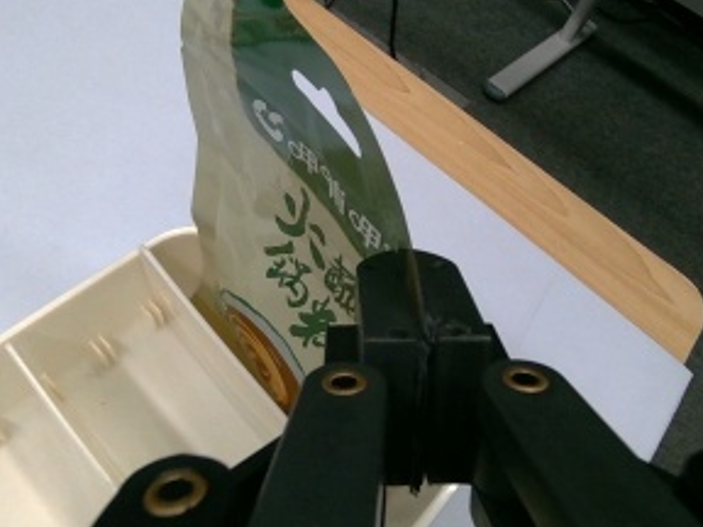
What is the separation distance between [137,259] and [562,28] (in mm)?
1621

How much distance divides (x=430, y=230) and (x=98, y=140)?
193 mm

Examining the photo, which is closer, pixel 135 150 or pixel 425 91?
pixel 135 150

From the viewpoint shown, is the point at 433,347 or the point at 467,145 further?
the point at 467,145

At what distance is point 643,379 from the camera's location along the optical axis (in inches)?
11.27

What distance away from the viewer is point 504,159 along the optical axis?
369mm

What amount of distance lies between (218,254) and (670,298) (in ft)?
0.967

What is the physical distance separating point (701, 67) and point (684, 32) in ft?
0.494

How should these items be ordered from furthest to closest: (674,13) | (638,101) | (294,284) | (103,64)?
(674,13) > (638,101) > (103,64) > (294,284)

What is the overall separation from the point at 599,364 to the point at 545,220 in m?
0.104

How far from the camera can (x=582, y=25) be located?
1.475 meters

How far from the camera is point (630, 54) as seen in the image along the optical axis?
158.8cm

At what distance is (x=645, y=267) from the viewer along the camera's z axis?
34.6cm

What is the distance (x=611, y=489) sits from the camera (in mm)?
53

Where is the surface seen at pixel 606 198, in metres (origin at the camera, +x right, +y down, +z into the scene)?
(0.628, -0.159, 1.292)

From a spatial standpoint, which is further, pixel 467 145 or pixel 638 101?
pixel 638 101

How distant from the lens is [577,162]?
1330 mm

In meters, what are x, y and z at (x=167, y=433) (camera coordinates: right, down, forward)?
(-0.078, 0.072, 0.225)

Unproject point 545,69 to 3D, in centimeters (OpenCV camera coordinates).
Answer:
(53.4, -53.4, 144.4)

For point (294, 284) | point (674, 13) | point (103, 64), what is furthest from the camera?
point (674, 13)

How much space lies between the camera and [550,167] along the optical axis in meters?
1.310

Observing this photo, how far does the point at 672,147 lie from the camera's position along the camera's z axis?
141.7cm

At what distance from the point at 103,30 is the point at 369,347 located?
1.124 ft
